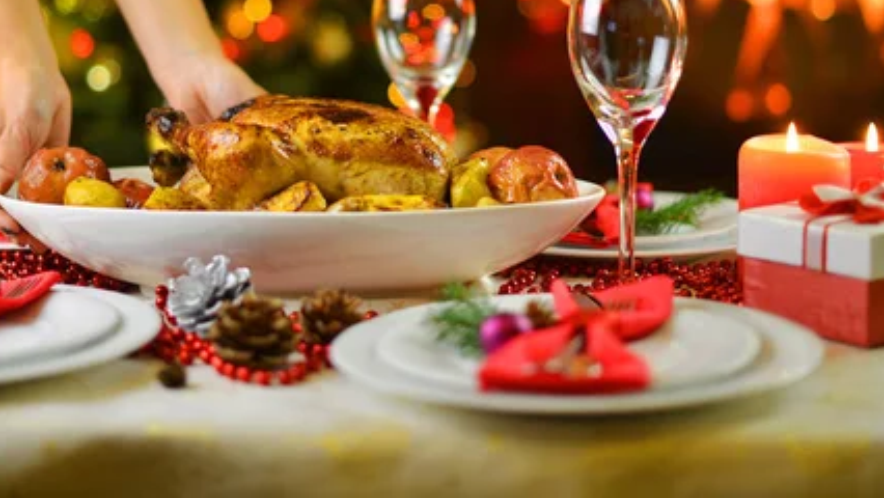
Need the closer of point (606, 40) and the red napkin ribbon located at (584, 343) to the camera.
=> the red napkin ribbon located at (584, 343)
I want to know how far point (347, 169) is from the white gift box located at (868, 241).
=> around 1.3 feet
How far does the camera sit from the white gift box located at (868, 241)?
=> around 4.6 feet
